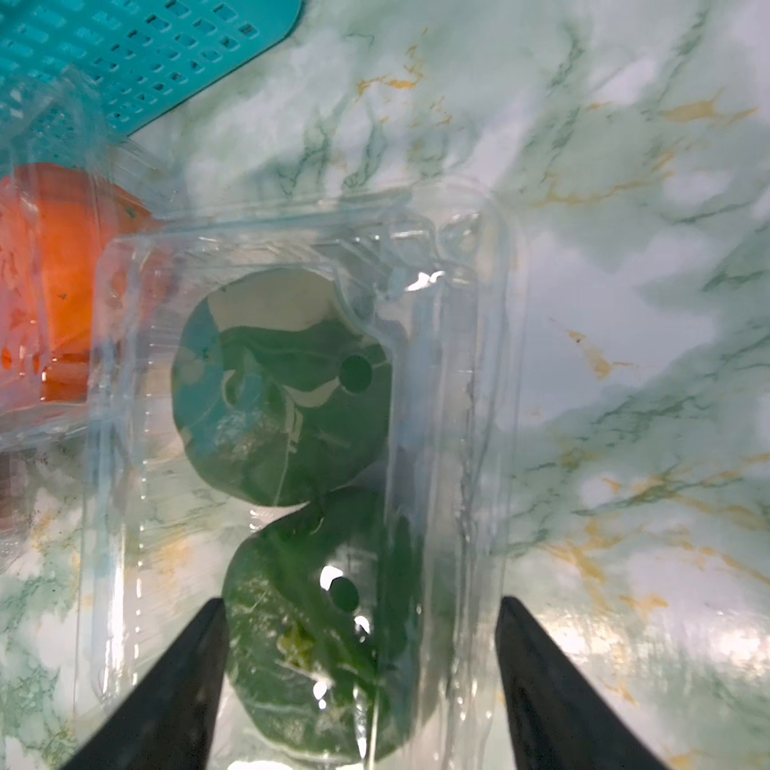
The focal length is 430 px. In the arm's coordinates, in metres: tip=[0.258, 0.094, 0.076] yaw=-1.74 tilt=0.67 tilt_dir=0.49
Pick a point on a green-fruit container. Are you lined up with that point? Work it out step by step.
Green-fruit container: at (475, 400)
Going straight down, the gripper lands at: (436, 533)
Offset right in the image ≈ 0.014 m
Offset up in the image ≈ 0.046 m
Image right, in the arm's axes = (cos(yaw), sin(yaw)) = (cos(-1.74), sin(-1.74)) = (-0.168, -0.986)
Image up, in the arm's axes = (-sin(yaw), cos(yaw)) = (0.986, -0.168)
Move = offset right × image right + offset up × image up = 0.014 × (-0.168, -0.986) + 0.046 × (0.986, -0.168) = (0.043, -0.022) m
New position = tip + move = (0.258, 0.094) + (0.043, -0.022) = (0.301, 0.072) m
Distance to move = √(0.043² + (-0.022)²) = 0.048 m
Lined up (within 0.02 m)? 0.048 ≥ 0.02, so no
